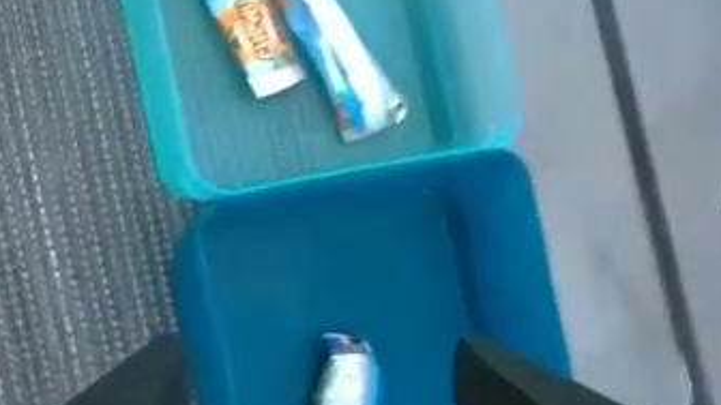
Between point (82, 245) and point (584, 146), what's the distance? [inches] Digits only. 60.3
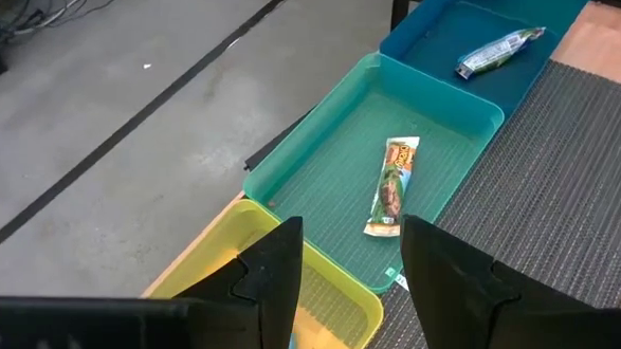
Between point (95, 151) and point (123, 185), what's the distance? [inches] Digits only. 11.0
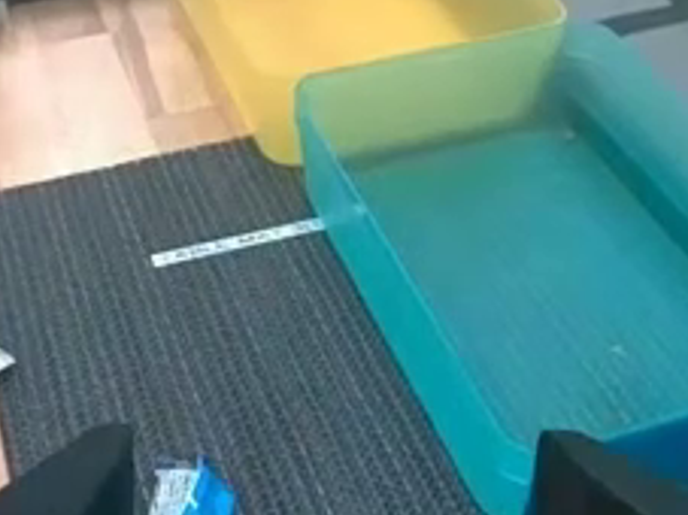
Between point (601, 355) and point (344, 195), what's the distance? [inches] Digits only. 5.7
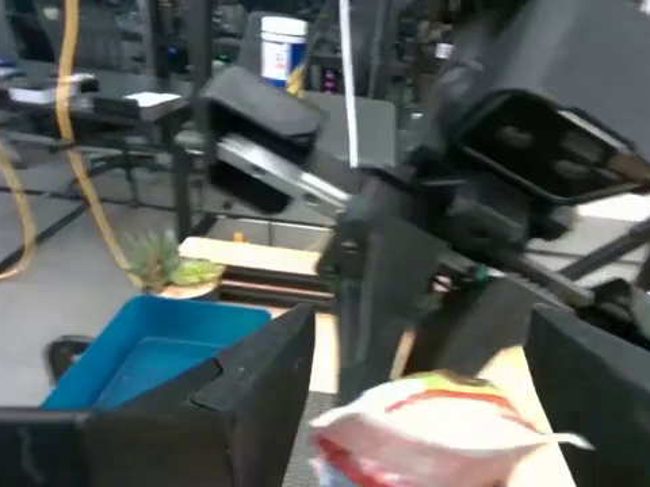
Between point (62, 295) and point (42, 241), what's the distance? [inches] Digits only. 22.1
